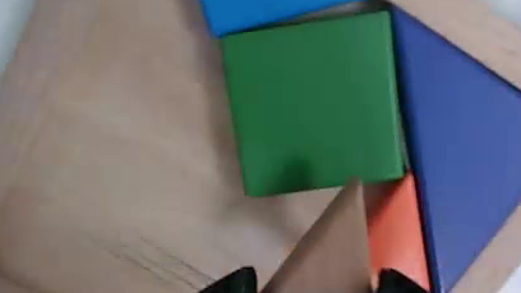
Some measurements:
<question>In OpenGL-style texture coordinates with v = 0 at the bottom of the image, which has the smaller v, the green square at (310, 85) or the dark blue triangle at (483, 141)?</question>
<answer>The dark blue triangle</answer>
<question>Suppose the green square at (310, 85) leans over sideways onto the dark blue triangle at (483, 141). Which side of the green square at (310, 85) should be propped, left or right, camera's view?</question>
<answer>Right</answer>
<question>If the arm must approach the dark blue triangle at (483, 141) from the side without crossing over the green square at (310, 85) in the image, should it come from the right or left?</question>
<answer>Right</answer>
